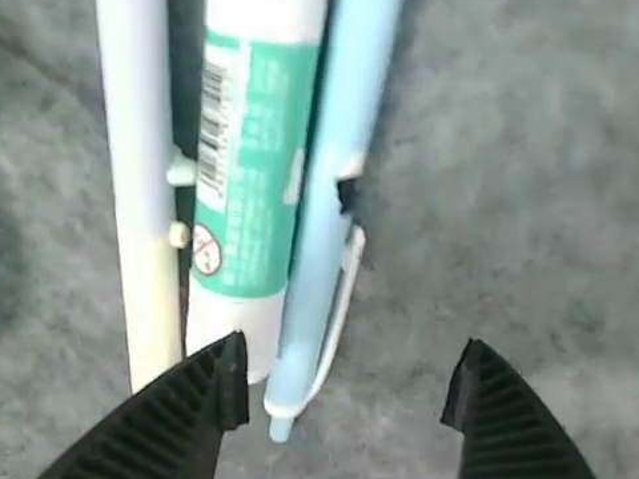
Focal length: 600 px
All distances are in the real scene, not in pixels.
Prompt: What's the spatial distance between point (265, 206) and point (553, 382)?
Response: Roughly 8.6 centimeters

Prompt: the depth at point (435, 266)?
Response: Roughly 13.6 centimeters

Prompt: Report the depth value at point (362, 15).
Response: Roughly 10.3 centimeters

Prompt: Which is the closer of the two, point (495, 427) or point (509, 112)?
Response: Point (495, 427)

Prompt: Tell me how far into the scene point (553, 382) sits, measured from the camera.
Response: Roughly 14.8 centimeters

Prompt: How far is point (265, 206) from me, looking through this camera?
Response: Roughly 11.3 centimeters

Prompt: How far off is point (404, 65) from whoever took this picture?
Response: Roughly 11.8 centimeters

